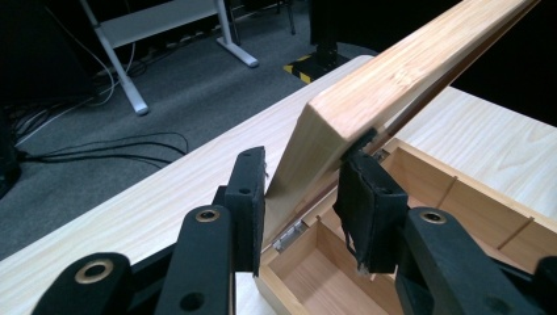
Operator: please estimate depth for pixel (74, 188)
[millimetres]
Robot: 1321 millimetres
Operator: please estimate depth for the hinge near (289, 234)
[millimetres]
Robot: 270 millimetres
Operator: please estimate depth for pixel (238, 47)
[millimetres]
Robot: 2050 millimetres
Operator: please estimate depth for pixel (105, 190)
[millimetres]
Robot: 1291 millimetres
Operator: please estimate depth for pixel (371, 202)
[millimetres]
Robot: 76 millimetres
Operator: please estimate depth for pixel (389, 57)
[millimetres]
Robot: 74 millimetres
